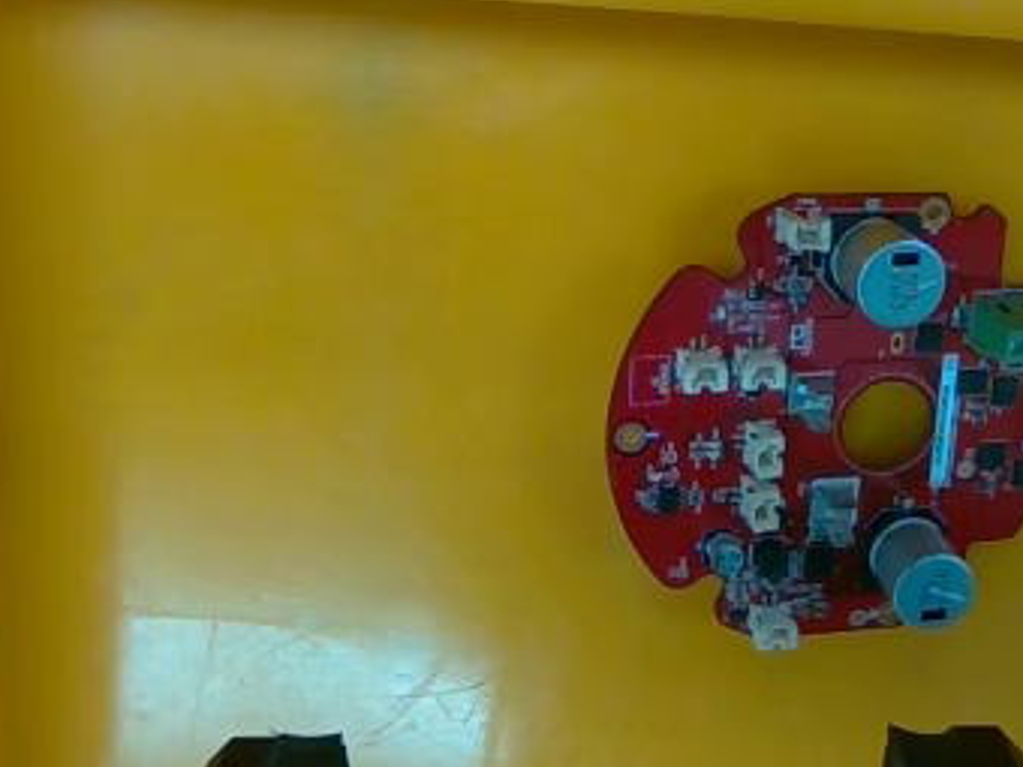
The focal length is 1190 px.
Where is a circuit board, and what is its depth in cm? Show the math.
Position in the image: (729, 431)
Edge pixels: (716, 603), (963, 215)
Apparent size = √((963 - 716)² + (603 - 215)²) = 460 px
Real size ≈ 8.9 cm
Distance from the camera = focal length · real size / apparent size = 1190 · 8.9 / 460 = 23.0 cm
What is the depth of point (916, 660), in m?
0.25
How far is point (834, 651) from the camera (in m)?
0.25
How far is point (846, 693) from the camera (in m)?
0.25
